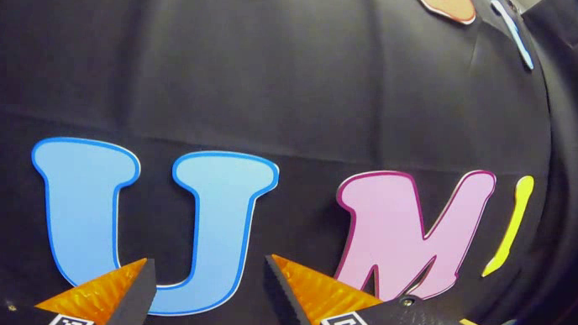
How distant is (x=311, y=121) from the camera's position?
34.9cm

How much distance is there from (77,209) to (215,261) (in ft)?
0.650

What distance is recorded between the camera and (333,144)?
0.357 meters

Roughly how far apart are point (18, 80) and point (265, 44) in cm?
38.9

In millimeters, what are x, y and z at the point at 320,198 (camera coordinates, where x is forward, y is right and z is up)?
(354, 43, -54)

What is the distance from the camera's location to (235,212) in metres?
0.324

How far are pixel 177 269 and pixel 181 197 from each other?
11.3 cm

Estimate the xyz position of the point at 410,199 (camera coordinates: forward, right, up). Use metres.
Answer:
(0.383, 0.190, -0.067)

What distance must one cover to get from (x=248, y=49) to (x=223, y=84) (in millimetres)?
66

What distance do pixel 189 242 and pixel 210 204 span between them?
0.064 meters

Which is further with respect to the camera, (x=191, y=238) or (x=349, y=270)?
(x=349, y=270)

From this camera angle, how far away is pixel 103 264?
10.92 inches

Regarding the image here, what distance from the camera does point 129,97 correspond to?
0.935 ft

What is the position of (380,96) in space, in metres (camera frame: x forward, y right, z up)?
(0.376, 0.142, 0.104)

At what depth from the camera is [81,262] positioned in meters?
0.268

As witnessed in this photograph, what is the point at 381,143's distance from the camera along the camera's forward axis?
0.374m

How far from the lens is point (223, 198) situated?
320 mm

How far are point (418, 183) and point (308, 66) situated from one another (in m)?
0.258

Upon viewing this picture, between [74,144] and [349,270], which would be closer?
[74,144]

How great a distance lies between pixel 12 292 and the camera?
0.234 meters

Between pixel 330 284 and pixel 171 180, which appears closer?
pixel 330 284
